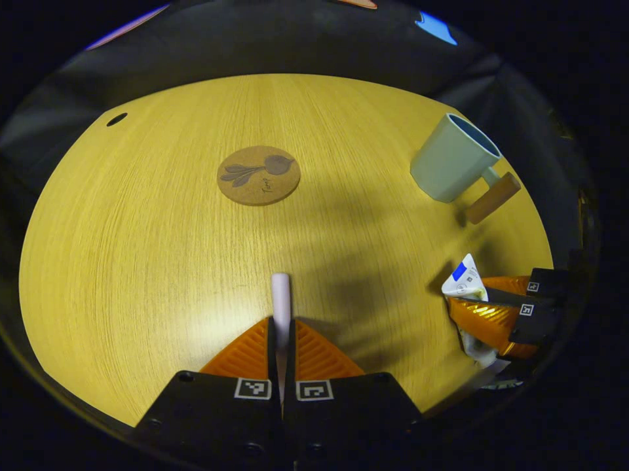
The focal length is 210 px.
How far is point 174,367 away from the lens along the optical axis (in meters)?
0.11

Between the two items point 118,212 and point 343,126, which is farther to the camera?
point 343,126

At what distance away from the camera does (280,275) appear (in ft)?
0.49

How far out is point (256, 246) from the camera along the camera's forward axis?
16.7 cm

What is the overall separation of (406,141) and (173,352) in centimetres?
40.3

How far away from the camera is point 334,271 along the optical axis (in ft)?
0.56

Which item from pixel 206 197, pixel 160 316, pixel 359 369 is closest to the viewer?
pixel 359 369

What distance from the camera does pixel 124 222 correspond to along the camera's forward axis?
0.496 ft

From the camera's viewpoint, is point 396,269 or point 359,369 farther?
point 396,269

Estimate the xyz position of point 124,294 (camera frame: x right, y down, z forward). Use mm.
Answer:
(-170, 61, 124)

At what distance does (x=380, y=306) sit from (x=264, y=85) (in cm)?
43.5

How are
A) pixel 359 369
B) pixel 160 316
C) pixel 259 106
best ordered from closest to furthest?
pixel 359 369 → pixel 160 316 → pixel 259 106

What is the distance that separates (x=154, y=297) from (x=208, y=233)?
0.08 meters

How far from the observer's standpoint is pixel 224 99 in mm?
258

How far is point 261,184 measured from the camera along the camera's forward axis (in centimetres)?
18.9

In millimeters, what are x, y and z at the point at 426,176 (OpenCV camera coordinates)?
(131, -76, 209)

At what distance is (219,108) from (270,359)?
0.36 m

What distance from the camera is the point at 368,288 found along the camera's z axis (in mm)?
169

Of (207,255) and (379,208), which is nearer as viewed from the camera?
(207,255)

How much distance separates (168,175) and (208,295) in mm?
157

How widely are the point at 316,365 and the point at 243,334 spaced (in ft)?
0.17

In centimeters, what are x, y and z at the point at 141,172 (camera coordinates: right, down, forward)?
(-20.5, -9.0, 17.9)

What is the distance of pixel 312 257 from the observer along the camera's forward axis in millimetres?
171
